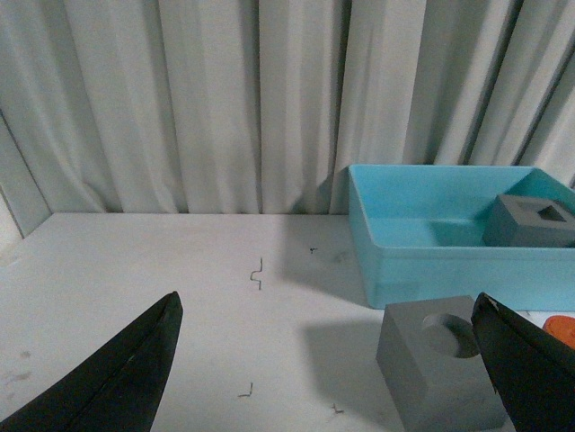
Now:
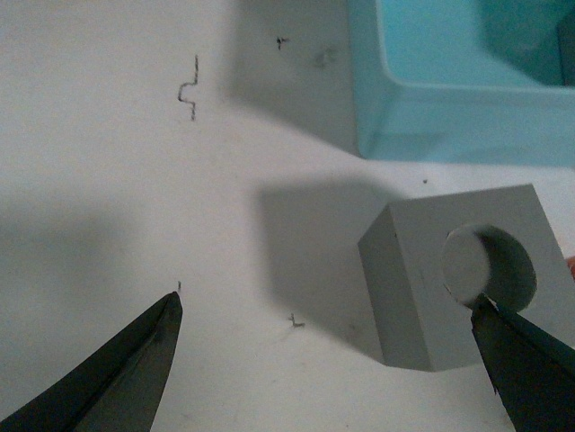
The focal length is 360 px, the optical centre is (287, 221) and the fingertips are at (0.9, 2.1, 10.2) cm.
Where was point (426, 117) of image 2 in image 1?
[403, 269]
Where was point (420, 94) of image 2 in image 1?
[397, 253]
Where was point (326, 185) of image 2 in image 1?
[349, 323]
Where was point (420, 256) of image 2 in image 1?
[410, 329]
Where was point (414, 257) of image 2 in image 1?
[406, 329]
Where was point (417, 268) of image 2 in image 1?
[410, 337]
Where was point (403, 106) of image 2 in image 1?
[389, 262]
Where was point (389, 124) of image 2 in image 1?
[383, 276]
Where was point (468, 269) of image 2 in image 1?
[444, 343]
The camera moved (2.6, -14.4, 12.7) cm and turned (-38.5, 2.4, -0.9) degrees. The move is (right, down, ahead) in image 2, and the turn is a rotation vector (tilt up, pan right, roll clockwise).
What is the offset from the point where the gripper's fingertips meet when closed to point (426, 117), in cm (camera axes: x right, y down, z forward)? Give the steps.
In image 1: (403, 269)
Lens distortion: small
Corrected for the turn = (403, 269) rotated by (38.5, -2.4, 0.9) degrees = (404, 9)
Parallax in y = 9 - 117 = -108 px
Pixels from centre = 9 - 221 = -212 px
Depth = (focal length * move down - pixels from centre * move ahead) / parallax = (360 * (-14.4) - (-212) * 12.7) / (-108) = (-5184 - (-2692.4)) / (-108) = -2491.6 / (-108) = 23.1 cm
Right of the camera = (x - centre x) * depth / focal length = (426 - 287) * 23.1 / 360 = 8.9 cm
Down from the camera = (y - centre y) * depth / focal length = (117 - 221) * 23.1 / 360 = -6.7 cm
From the fingertips = (right, down, depth) - fingertips = (8.9, -6.7, 23.1) - (0.9, 2.1, 10.2) = (8.0, -8.8, 12.9) cm
Would closing now pinch that exact spot? no
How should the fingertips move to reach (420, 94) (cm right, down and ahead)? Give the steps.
In image 1: (397, 253)
Lens distortion: small
Corrected for the turn = (397, 253) rotated by (38.5, -2.4, 0.9) degrees = (401, -13)
Parallax in y = -13 - 94 = -107 px
Pixels from centre = -13 - 221 = -234 px
Depth = (focal length * move down - pixels from centre * move ahead) / parallax = (360 * (-14.4) - (-234) * 12.7) / (-107) = (-5184 - (-2971.8)) / (-107) = -2212.2 / (-107) = 20.7 cm
Right of the camera ≈ 7.8 cm
Down from the camera ≈ -7.4 cm
From the fingertips = (right, down, depth) - fingertips = (7.8, -7.4, 20.7) - (0.9, 2.1, 10.2) = (6.9, -9.5, 10.5) cm
Would closing now pinch that exact spot? no
